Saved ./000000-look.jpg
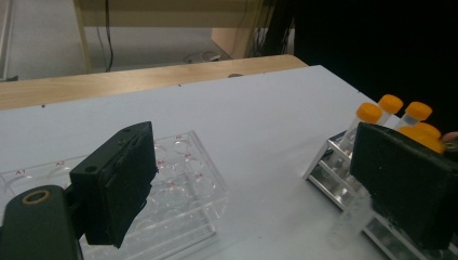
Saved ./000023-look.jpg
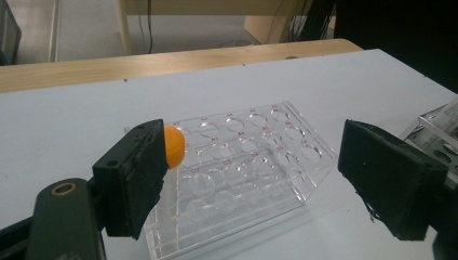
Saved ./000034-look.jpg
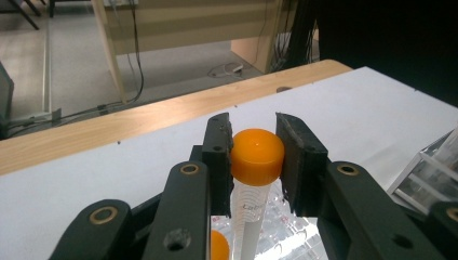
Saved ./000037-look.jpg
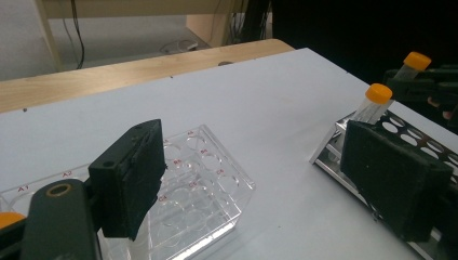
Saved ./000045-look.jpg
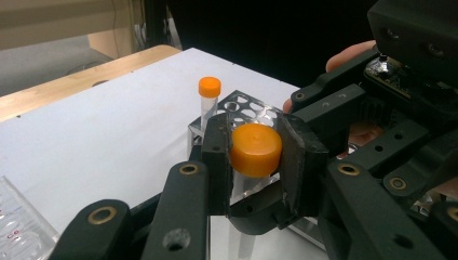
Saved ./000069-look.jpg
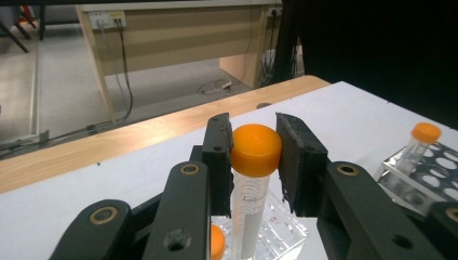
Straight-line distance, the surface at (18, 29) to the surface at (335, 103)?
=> It comes to 422.6 cm.
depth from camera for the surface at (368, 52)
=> It's roughly 112.4 cm from the lens.
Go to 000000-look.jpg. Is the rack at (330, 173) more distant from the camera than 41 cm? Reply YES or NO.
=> NO
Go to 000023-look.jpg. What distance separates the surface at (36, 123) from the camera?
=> 25.9 cm from the camera.
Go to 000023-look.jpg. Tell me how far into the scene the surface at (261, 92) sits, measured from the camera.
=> Depth: 37.1 cm.
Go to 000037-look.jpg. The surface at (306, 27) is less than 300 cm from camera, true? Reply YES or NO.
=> YES
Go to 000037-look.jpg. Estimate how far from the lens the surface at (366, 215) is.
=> Maybe 27.4 cm.
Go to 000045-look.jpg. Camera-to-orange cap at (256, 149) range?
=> The orange cap at (256, 149) sits about 9.6 cm away.
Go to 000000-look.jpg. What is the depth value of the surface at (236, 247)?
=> 23.2 cm or so.
